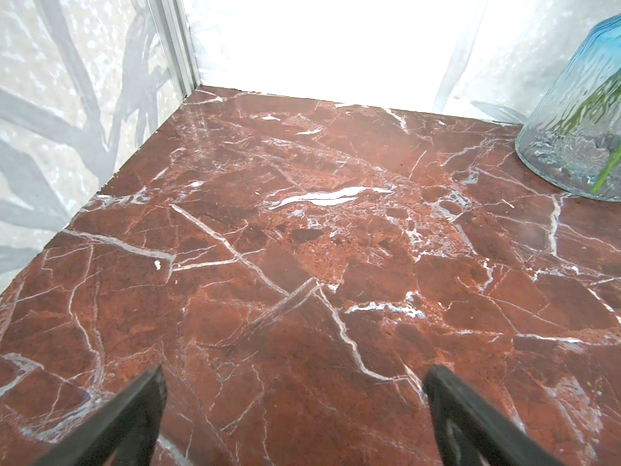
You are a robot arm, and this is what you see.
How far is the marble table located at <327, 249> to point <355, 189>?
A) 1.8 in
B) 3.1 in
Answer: B)
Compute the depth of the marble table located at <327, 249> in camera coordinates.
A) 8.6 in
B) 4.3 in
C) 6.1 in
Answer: A)
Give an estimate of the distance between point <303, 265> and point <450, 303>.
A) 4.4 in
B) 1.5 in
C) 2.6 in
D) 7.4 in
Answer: A)
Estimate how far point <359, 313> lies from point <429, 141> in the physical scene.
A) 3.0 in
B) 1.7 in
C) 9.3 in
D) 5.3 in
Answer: C)
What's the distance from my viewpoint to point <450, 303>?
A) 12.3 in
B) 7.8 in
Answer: B)
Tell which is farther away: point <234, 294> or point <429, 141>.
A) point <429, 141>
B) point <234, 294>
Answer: A)
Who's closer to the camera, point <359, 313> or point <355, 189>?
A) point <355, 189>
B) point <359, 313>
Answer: B)
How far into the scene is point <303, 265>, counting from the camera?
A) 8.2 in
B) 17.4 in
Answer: A)
